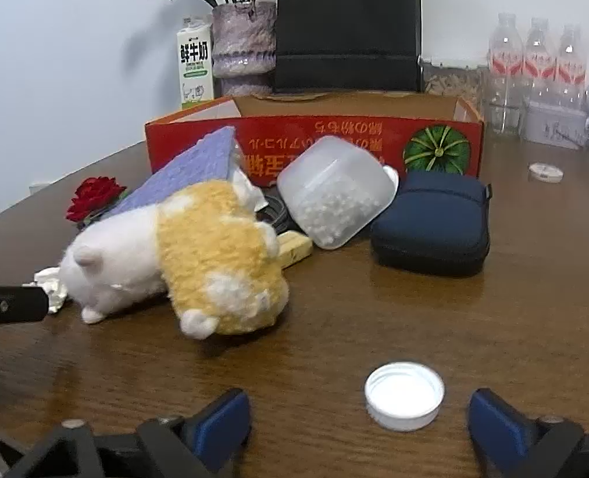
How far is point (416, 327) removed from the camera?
20.1cm

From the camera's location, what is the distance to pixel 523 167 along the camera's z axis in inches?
18.04

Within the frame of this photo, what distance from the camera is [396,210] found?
271 mm

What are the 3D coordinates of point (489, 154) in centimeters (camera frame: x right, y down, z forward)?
(24.7, -11.6, 51.4)

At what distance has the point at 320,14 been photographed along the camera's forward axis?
69.0 centimetres

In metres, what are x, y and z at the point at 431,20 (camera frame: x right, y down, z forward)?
(0.241, -0.427, 0.720)

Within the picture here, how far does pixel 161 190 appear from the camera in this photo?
320 mm

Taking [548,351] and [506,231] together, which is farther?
[506,231]

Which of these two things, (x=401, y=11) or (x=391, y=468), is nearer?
(x=391, y=468)

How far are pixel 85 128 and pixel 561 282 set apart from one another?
1.225 m

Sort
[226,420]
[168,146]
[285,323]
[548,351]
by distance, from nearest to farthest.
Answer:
[226,420], [548,351], [285,323], [168,146]

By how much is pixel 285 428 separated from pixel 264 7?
770 mm

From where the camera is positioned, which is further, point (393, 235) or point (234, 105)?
point (234, 105)

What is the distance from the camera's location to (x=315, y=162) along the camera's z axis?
298 millimetres

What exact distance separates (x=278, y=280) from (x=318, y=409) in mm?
64

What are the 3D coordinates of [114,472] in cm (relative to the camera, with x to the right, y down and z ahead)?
(-4.4, 5.1, 8.3)

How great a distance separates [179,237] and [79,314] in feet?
0.311

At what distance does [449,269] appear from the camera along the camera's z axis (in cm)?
24.0

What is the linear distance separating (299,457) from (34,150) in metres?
1.444

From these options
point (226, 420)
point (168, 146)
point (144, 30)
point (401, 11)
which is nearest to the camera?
point (226, 420)

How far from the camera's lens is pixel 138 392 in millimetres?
175

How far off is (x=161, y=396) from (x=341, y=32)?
26.93 inches

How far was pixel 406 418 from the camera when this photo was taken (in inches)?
5.49
